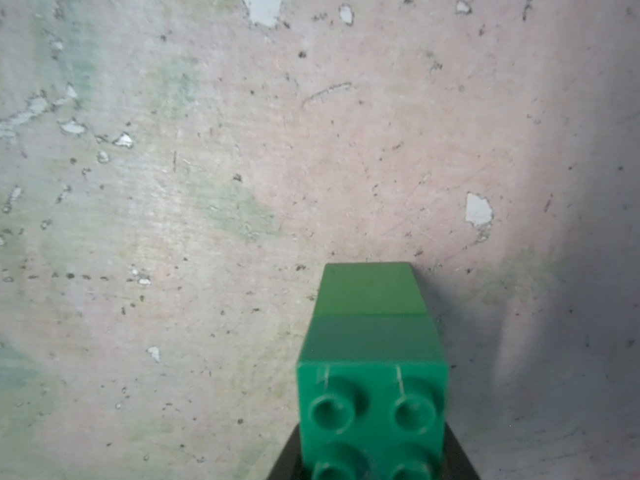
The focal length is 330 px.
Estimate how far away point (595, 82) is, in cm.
11.0
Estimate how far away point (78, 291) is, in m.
0.126
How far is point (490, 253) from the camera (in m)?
0.125
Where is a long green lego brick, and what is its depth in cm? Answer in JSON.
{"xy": [372, 367], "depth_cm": 6.8}
